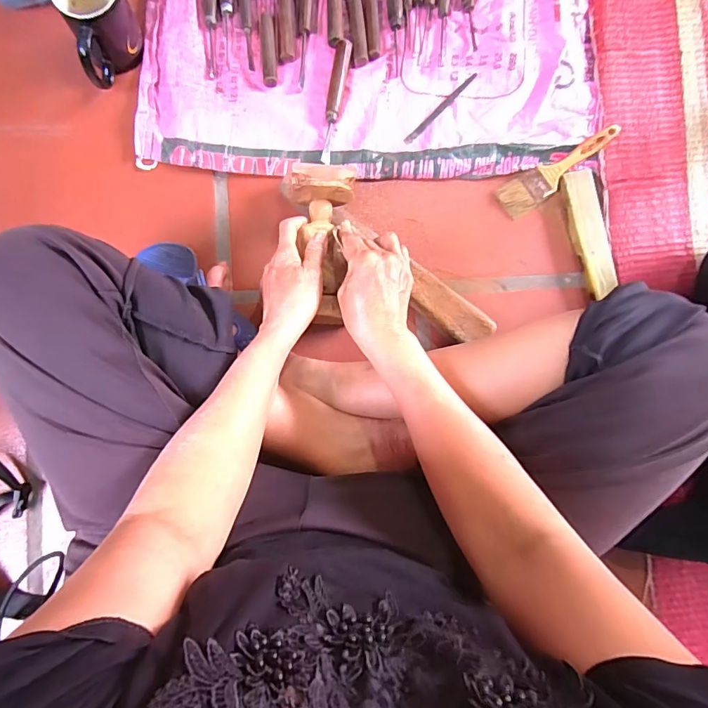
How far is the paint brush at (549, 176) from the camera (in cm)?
60.8
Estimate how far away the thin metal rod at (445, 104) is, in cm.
62.2
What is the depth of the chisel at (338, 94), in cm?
60.6
